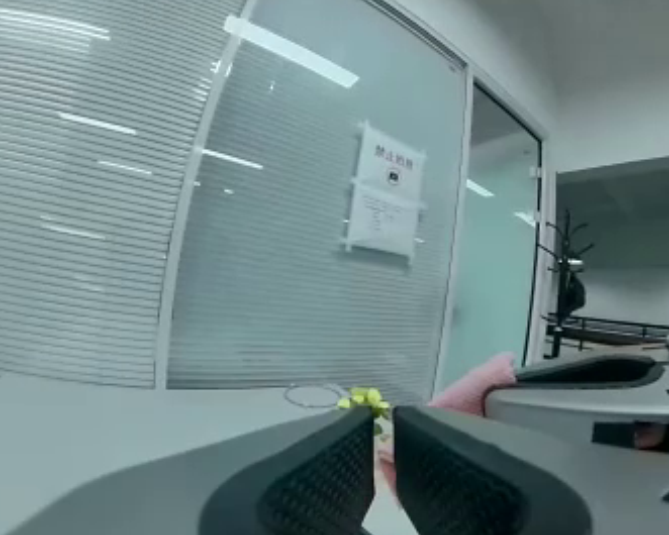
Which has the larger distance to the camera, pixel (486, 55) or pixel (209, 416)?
Out of pixel (486, 55) and pixel (209, 416), the one further from the camera is pixel (486, 55).

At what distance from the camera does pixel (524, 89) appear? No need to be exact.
Pixel (524, 89) is at a depth of 5 ft.

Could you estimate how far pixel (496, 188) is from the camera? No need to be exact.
The camera's distance to pixel (496, 188) comes out to 5 ft.

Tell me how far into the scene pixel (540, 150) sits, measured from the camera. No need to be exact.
Judging by eye, pixel (540, 150) is 6 ft from the camera.

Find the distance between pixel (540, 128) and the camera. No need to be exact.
Seen from the camera, pixel (540, 128) lies at a depth of 6 ft.

